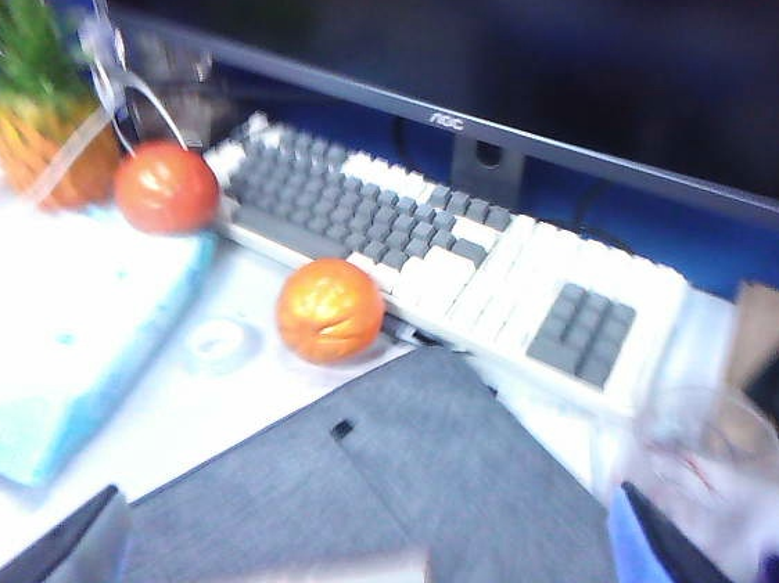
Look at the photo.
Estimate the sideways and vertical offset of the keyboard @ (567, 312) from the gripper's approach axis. Right 10.5 cm / down 20.4 cm.
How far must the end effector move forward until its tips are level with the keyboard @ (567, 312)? About 31.6 cm.
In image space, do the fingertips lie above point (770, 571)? Yes.
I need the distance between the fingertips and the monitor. About 30.8 cm.
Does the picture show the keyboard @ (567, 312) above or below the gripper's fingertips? Above.
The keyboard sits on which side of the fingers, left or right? Right.
